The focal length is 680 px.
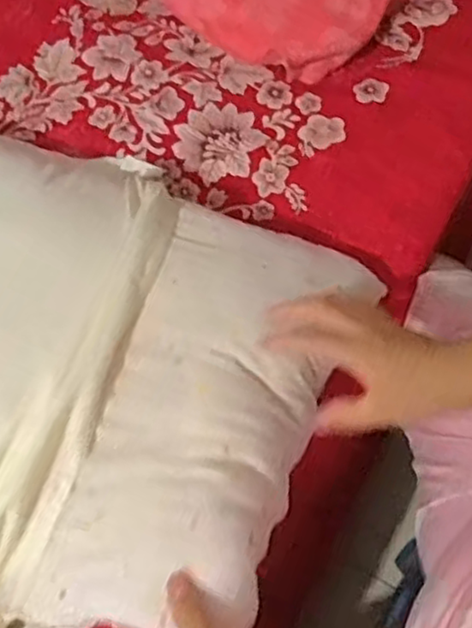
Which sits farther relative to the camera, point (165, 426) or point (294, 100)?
point (294, 100)

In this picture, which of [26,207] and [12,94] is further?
[12,94]

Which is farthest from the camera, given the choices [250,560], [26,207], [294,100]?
[294,100]

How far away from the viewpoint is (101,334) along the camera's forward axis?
55.1cm

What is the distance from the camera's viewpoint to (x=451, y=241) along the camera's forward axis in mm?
1260

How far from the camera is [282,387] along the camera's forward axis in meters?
0.56

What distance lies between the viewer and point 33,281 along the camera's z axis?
588 mm

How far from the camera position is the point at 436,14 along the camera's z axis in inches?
32.16

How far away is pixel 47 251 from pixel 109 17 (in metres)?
0.45

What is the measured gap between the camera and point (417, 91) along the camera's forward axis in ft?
2.61

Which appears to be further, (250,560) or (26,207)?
(26,207)

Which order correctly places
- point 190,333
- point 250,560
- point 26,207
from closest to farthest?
point 250,560 < point 190,333 < point 26,207

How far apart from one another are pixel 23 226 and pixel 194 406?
22.9cm

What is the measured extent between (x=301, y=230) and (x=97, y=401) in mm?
305

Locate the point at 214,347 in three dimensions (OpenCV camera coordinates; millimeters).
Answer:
(-16, 25, 557)

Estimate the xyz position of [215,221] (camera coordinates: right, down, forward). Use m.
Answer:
(-0.019, -0.088, 0.632)

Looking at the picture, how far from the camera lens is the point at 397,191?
74.6 cm

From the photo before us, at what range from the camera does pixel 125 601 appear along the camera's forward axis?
48.2 cm

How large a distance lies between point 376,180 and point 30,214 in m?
0.37

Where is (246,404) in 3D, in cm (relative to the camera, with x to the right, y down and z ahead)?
(0.9, 6.8, 53.7)

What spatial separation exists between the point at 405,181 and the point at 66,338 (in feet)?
1.36

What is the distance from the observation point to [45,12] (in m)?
0.92

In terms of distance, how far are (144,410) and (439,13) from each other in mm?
635
